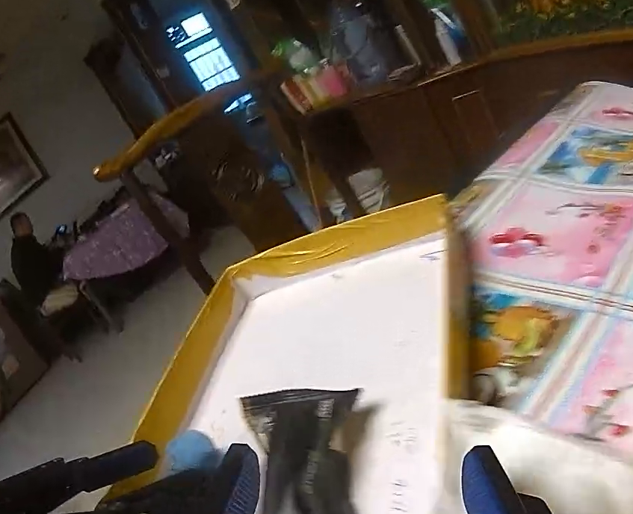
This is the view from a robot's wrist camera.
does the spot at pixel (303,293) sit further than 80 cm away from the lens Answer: no
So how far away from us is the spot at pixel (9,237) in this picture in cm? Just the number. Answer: 397.2
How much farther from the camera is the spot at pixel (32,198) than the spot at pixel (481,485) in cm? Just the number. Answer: 401.1
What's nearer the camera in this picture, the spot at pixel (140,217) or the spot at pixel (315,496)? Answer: spot at pixel (315,496)
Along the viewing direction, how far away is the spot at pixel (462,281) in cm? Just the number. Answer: 29.6
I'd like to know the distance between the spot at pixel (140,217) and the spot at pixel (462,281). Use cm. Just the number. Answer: 362.0
